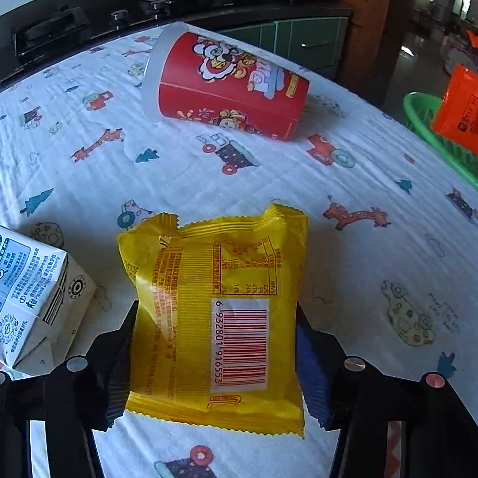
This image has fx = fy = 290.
Prompt: Which side edge of the frame is the white milk carton @ (1, 287) closest to: left or right?
Response: left

Prompt: In a top-to-bottom list of what's in the photo, would the red paper cup be placed after the yellow snack packet @ (215, 307)?
Response: no

Prompt: Picture a shutter sliding up over the image from the bottom. Which gets covered first: the yellow snack packet @ (215, 307) or the red paper cup?
Response: the yellow snack packet

